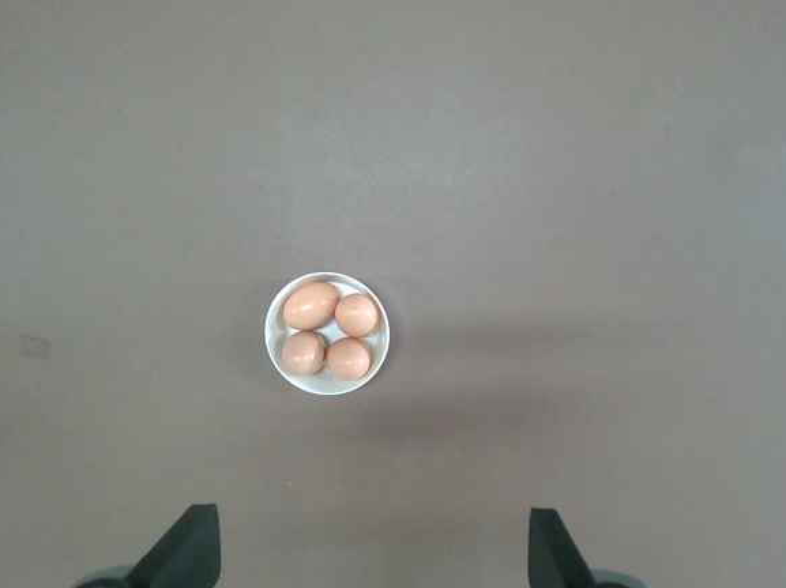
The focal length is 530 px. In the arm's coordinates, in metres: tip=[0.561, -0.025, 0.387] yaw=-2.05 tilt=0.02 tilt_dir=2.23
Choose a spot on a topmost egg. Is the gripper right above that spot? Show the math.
Topmost egg: at (309, 306)
Spot straight below the gripper: (403, 337)
Error right in the picture: about -0.088 m
Error up in the picture: about 0.037 m
Picture right, in the arm's axes = (cos(yaw), sin(yaw)) = (cos(-2.05), sin(-2.05)) = (-0.461, -0.887)
Picture up, in the arm's axes = (-sin(yaw), cos(yaw)) = (0.887, -0.461)
Move = error right * picture right + error up * picture up = -0.088 * (-0.461, -0.887) + 0.037 * (0.887, -0.461) = (0.073, 0.061) m
Target = tip + move = (0.561, -0.025) + (0.073, 0.061) = (0.634, 0.036) m
Distance to move = sqrt(0.073^2 + 0.061^2) = 0.095 m
Lined up (within 0.02 m)? 0.095 >= 0.02, so no
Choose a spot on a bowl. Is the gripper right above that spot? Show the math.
Bowl: at (324, 381)
Spot straight below the gripper: (403, 337)
Error right in the picture: about -0.077 m
Error up in the picture: about -0.038 m
Picture right, in the arm's axes = (cos(yaw), sin(yaw)) = (cos(-2.05), sin(-2.05)) = (-0.461, -0.887)
Picture up, in the arm's axes = (-sin(yaw), cos(yaw)) = (0.887, -0.461)
Move = error right * picture right + error up * picture up = -0.077 * (-0.461, -0.887) + (-0.038) * (0.887, -0.461) = (0.002, 0.086) m
Target = tip + move = (0.561, -0.025) + (0.002, 0.086) = (0.563, 0.061) m
Distance to move = sqrt(0.002^2 + 0.086^2) = 0.086 m
Lined up (within 0.02 m)? 0.086 >= 0.02, so no
